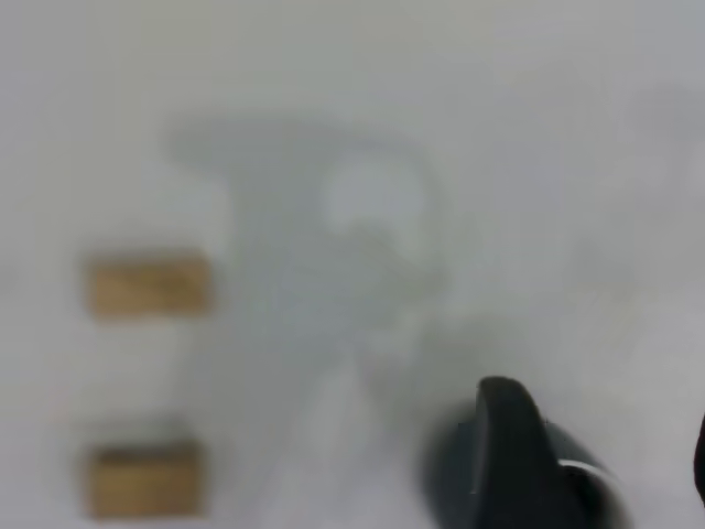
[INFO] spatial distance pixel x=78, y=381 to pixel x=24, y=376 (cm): 3
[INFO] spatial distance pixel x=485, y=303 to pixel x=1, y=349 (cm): 28
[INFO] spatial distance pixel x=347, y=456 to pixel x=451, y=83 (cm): 23
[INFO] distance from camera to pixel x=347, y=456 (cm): 41
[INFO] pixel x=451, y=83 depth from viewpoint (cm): 41
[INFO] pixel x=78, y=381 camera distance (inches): 15
